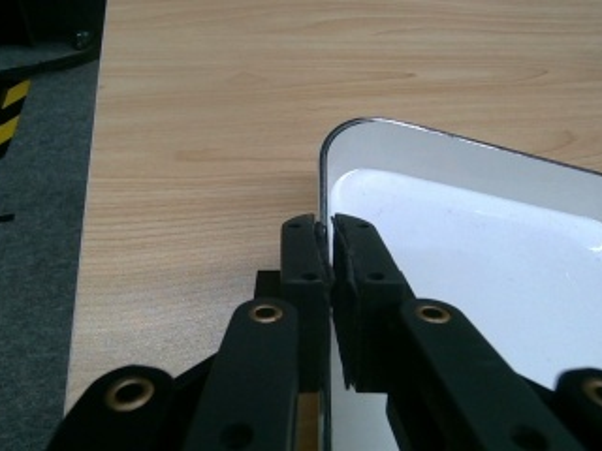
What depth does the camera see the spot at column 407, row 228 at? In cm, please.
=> 17.5 centimeters
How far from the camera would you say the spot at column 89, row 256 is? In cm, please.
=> 14.6 centimeters
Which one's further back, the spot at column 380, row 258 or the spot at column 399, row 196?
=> the spot at column 399, row 196
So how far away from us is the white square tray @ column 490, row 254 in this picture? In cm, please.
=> 17.6 centimeters
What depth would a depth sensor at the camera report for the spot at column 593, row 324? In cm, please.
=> 16.6 centimeters
